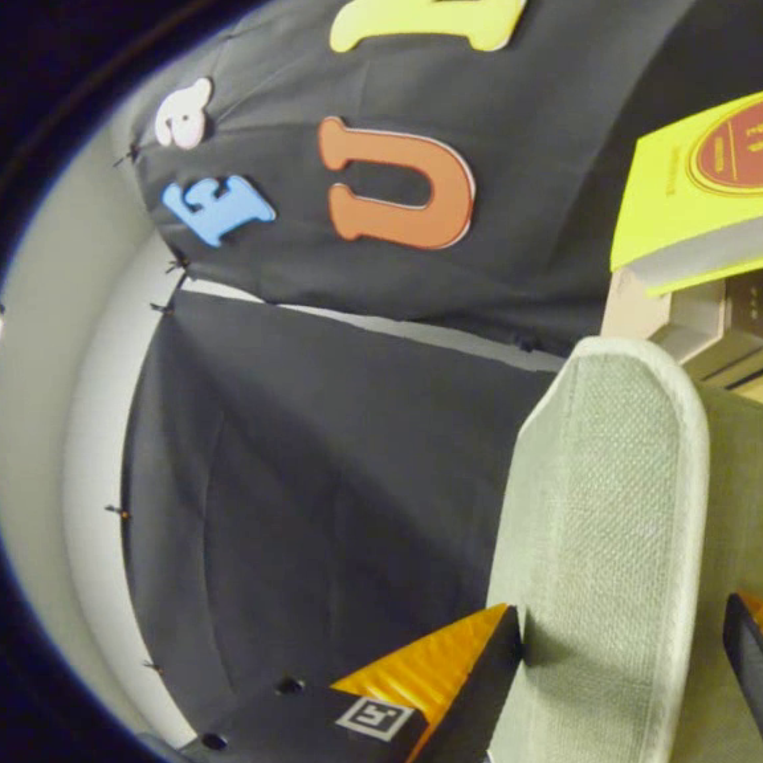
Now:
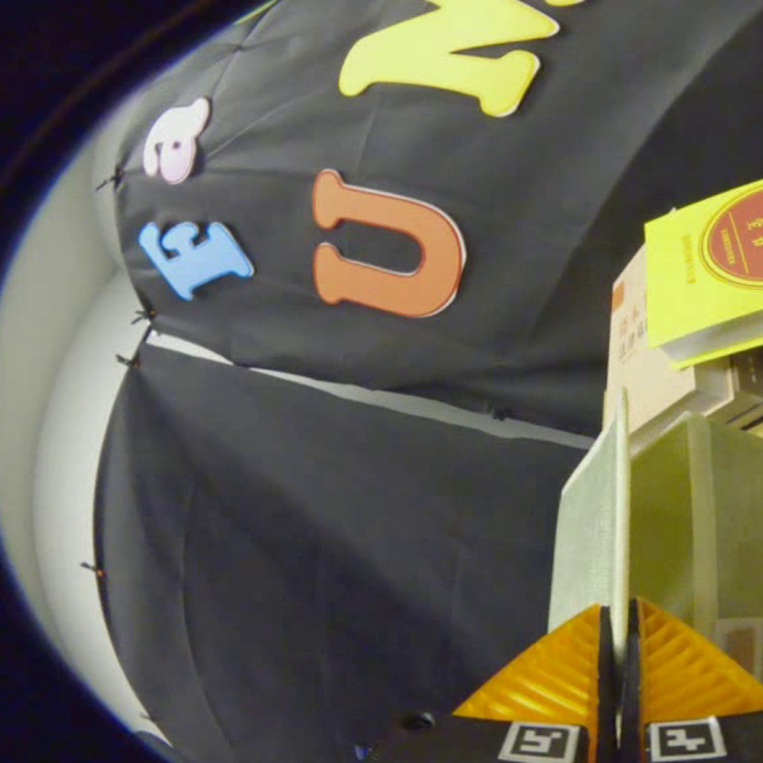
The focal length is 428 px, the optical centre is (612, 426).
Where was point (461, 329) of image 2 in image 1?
[479, 258]
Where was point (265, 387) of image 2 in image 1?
[294, 323]
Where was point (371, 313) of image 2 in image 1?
[389, 246]
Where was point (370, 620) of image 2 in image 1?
[383, 554]
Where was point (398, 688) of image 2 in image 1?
[404, 623]
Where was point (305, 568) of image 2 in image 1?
[324, 502]
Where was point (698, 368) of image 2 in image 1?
[679, 297]
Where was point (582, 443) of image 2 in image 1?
hidden
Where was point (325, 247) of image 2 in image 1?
[337, 187]
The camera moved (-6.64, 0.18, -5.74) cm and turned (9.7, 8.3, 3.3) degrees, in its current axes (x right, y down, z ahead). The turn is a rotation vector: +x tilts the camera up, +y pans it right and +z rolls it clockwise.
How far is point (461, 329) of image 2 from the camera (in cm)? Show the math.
In image 1: (479, 258)
Lens distortion: too large to triangulate
Depth ≈ 72.7 cm
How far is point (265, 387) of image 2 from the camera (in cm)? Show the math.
In image 1: (294, 323)
Lens distortion: too large to triangulate
Depth ≈ 78.7 cm
